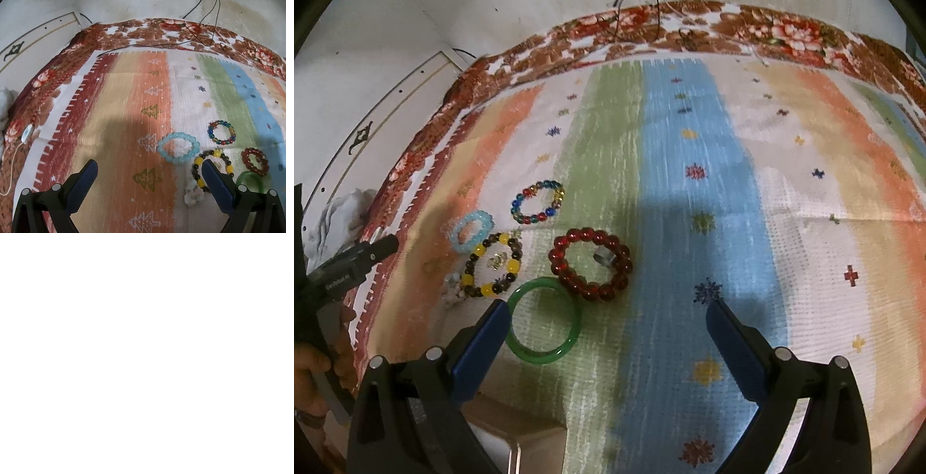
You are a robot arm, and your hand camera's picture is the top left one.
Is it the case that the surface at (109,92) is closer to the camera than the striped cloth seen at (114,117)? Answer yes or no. No
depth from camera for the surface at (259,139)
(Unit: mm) Approximately 207 mm.
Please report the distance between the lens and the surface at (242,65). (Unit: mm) Depth: 440 mm.
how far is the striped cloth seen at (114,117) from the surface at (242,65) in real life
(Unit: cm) It's about 60.7 cm.
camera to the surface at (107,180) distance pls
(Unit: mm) Approximately 179 mm.
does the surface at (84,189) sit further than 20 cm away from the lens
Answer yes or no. No
